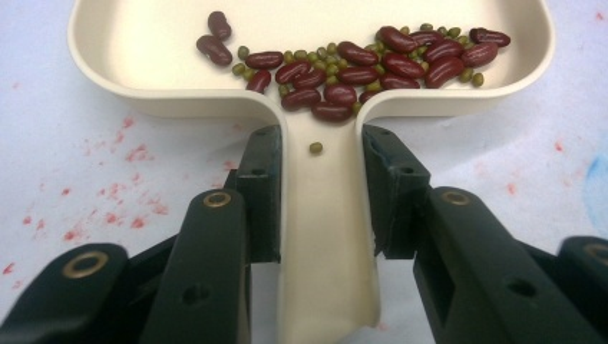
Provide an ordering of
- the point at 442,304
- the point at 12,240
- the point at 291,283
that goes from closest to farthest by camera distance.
the point at 442,304 → the point at 291,283 → the point at 12,240

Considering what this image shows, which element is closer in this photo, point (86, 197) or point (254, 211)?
point (254, 211)

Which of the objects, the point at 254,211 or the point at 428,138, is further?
the point at 428,138

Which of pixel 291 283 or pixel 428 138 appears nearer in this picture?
pixel 291 283

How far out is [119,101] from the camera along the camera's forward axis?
0.420ft

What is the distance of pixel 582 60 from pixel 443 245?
0.462 feet

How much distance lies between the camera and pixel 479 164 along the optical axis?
0.413 feet

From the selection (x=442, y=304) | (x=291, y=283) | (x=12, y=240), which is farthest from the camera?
(x=12, y=240)

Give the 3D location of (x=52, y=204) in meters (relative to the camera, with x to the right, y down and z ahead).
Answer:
(-0.096, 0.012, 0.117)

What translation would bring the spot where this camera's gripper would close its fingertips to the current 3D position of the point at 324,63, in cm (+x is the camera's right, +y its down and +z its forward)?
(0.3, -3.5, 0.7)

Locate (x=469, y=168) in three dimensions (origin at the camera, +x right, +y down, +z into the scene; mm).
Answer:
(67, -2, 125)

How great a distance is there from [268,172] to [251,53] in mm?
61

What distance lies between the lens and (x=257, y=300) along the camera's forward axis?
3.90 inches

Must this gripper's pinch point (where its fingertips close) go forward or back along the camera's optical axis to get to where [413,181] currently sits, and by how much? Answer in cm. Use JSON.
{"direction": "back", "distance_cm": 3.6}

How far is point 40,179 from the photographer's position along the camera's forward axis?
0.391ft

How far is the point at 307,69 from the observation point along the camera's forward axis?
0.11 m

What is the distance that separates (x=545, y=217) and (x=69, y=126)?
0.635 feet

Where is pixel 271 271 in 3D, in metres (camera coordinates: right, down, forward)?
(-0.010, 0.032, 0.100)

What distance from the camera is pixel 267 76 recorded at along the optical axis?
111 mm

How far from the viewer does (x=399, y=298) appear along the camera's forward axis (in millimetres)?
113

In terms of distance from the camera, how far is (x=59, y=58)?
0.13 m

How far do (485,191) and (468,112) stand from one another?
35 millimetres

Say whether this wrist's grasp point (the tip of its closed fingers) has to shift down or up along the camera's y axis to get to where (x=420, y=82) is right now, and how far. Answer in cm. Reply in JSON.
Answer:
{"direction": "up", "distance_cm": 2.9}

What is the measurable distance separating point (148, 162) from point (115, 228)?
0.090ft

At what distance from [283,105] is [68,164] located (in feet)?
0.29

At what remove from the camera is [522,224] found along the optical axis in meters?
0.12

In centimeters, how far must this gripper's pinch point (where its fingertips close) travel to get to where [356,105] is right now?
2.3
